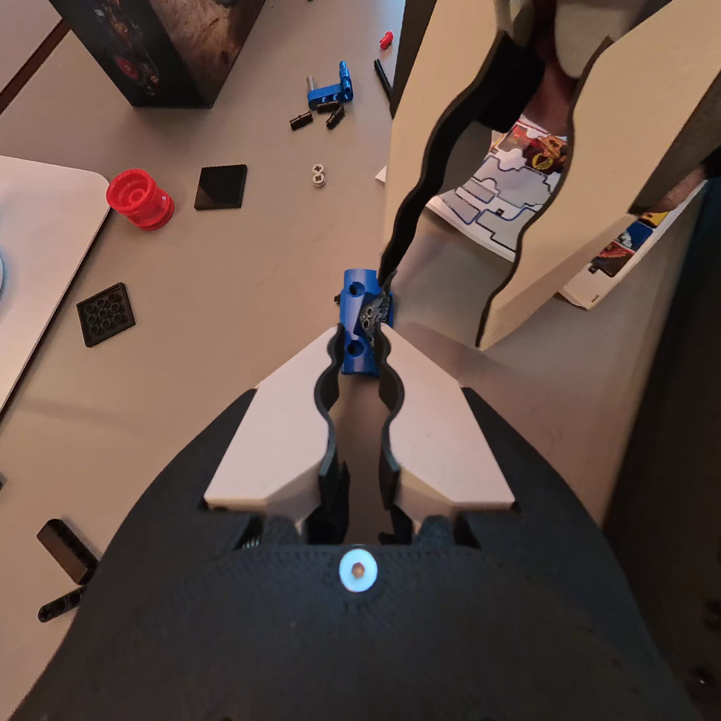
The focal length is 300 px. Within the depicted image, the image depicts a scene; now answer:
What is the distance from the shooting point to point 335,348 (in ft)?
0.39

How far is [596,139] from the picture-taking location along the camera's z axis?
3.11 inches

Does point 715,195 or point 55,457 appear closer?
point 715,195

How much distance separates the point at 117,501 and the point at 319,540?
11.2cm

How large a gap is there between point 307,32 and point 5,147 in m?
0.26

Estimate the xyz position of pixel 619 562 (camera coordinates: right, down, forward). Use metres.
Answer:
(0.102, 0.079, 0.119)

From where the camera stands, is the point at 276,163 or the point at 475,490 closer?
the point at 475,490

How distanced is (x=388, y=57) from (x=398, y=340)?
226 mm

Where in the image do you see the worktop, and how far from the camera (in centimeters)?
(234, 273), 18.7 centimeters

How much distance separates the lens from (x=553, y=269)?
9.5 cm

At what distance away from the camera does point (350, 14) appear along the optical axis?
228 millimetres

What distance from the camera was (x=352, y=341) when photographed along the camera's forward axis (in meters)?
0.15

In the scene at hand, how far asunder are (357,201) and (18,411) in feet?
0.80

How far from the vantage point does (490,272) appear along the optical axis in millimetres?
166

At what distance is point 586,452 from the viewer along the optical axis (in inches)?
5.44

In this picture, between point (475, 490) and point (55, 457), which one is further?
point (55, 457)

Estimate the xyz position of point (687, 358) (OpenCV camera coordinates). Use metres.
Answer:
(0.141, -0.001, 0.131)

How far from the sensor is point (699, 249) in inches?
5.73
